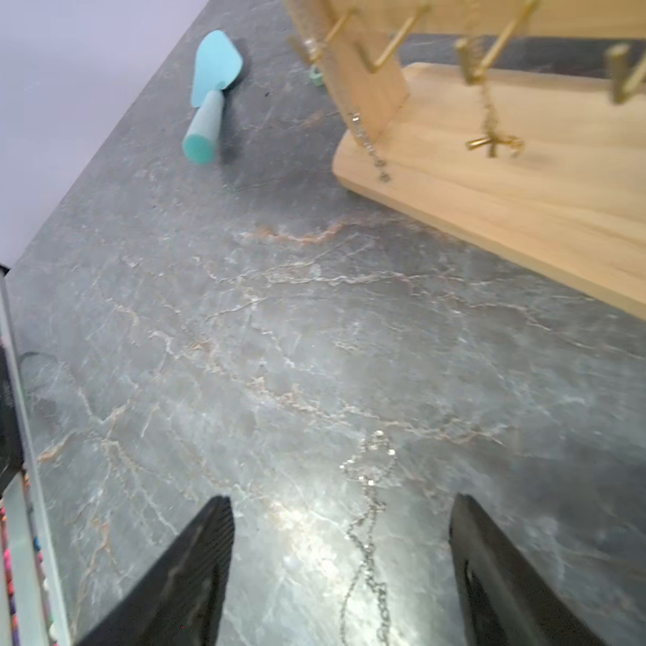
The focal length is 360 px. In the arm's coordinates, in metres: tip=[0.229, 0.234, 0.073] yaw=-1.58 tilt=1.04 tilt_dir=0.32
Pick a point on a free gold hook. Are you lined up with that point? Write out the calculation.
Free gold hook: pixel (626, 79)
Where the gripper would land, going straight down: (416, 522)
Offset right in the picture ~ 0.084 m
Offset up in the picture ~ 0.082 m
Picture right, in the arm's axes = (cos(yaw), sin(yaw)) = (cos(-1.58), sin(-1.58)) = (-0.009, -1.000)
Picture up, in the arm's axes = (-sin(yaw), cos(yaw)) = (1.000, -0.009)
Move = offset right * picture right + offset up * picture up = 0.084 * (-0.009, -1.000) + 0.082 * (1.000, -0.009) = (0.081, -0.085) m
Goal = tip + move = (0.229, 0.234) + (0.081, -0.085) = (0.310, 0.149) m
Length of the move = sqrt(0.081**2 + (-0.085)**2) = 0.117 m
Lined up (within 0.02 m)? 0.117 >= 0.02, so no
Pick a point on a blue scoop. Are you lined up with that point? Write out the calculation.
Blue scoop: pixel (217, 61)
Where the gripper would land, going straight down: (416, 522)
Offset right in the picture ~ -0.175 m
Offset up in the picture ~ 0.410 m
Picture right, in the arm's axes = (cos(yaw), sin(yaw)) = (cos(-1.58), sin(-1.58)) = (-0.009, -1.000)
Picture up, in the arm's axes = (-sin(yaw), cos(yaw)) = (1.000, -0.009)
Move = offset right * picture right + offset up * picture up = -0.175 * (-0.009, -1.000) + 0.410 * (1.000, -0.009) = (0.412, 0.171) m
Goal = tip + move = (0.229, 0.234) + (0.412, 0.171) = (0.641, 0.405) m
Length of the move = sqrt(0.412**2 + 0.171**2) = 0.446 m
Lined up (within 0.02 m)? 0.446 >= 0.02, so no
